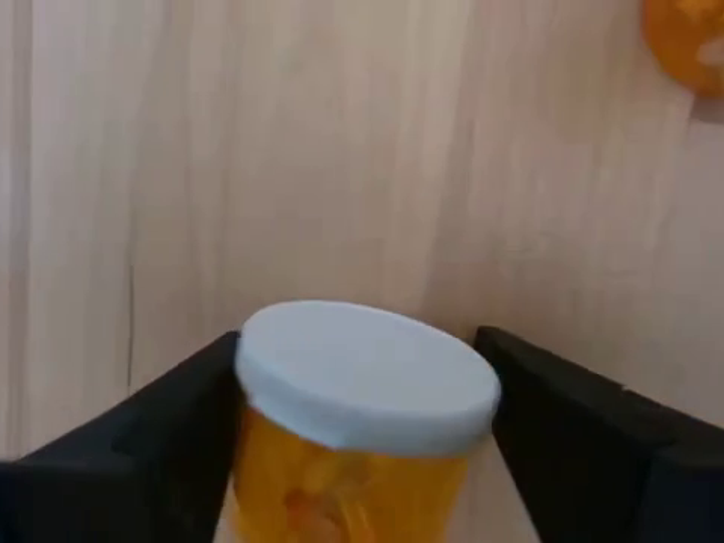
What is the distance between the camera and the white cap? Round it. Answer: Approx. 7 cm
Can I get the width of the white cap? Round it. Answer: Approx. 4 cm
